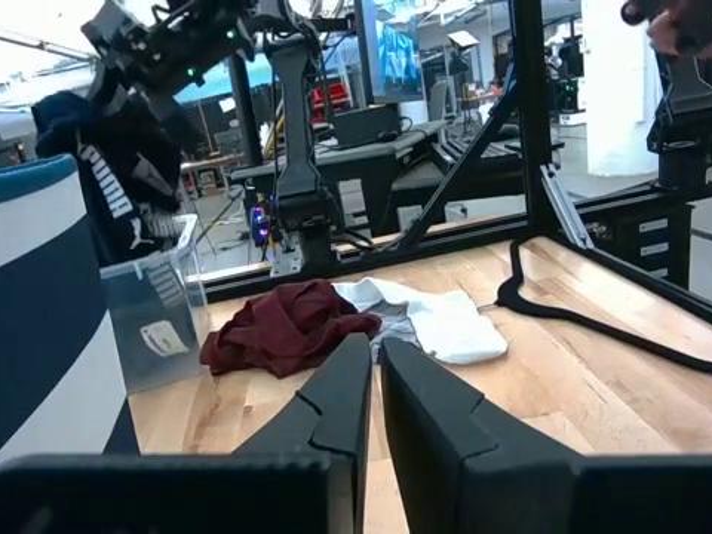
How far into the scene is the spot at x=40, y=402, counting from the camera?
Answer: 22.6 centimetres
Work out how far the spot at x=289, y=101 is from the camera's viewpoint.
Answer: 75.7 centimetres
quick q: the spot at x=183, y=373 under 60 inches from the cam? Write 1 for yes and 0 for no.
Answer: 1
